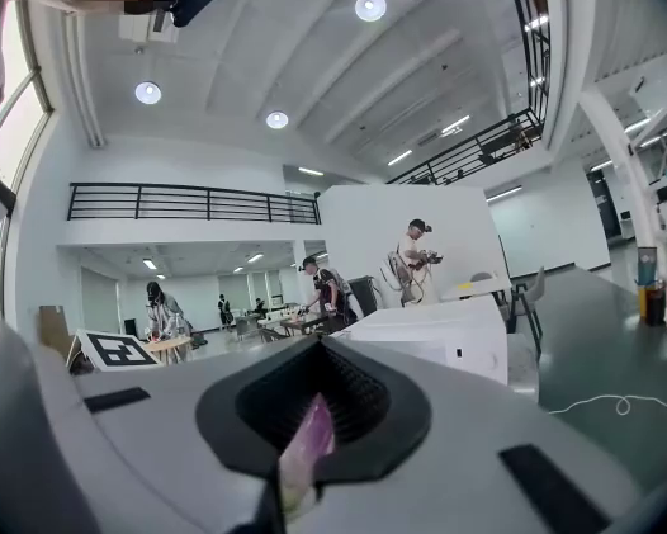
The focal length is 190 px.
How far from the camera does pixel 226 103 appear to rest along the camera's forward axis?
335.5 cm

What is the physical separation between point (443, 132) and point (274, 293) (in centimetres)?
790.3

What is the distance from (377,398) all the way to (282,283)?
640.8 centimetres

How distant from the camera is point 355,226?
4328 millimetres

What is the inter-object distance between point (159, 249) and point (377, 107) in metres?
6.85

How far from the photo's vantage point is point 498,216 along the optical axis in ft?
12.39

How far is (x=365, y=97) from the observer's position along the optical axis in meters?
4.14

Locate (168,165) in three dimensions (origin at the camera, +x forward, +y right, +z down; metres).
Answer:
(2.945, -3.555, -2.095)

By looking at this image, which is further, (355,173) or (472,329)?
(355,173)

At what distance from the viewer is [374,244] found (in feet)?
13.02

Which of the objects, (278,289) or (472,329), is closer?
(472,329)

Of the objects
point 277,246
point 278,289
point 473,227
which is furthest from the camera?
point 278,289

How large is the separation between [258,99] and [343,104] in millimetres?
2386

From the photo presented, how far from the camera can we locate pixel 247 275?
6264mm

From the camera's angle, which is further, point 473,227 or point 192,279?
point 192,279

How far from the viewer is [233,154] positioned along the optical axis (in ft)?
13.02

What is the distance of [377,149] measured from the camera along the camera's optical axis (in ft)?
20.23

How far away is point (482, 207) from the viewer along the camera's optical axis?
2.62 m

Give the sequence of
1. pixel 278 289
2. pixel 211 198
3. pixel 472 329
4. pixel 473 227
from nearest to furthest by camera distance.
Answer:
pixel 472 329
pixel 473 227
pixel 211 198
pixel 278 289

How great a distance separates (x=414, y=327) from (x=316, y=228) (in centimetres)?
496.8

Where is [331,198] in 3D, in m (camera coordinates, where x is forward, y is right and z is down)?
(4.950, -0.044, -1.843)

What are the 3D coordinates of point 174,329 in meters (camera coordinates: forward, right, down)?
(1.962, -1.986, 0.837)

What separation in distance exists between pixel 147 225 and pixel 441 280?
18.140ft
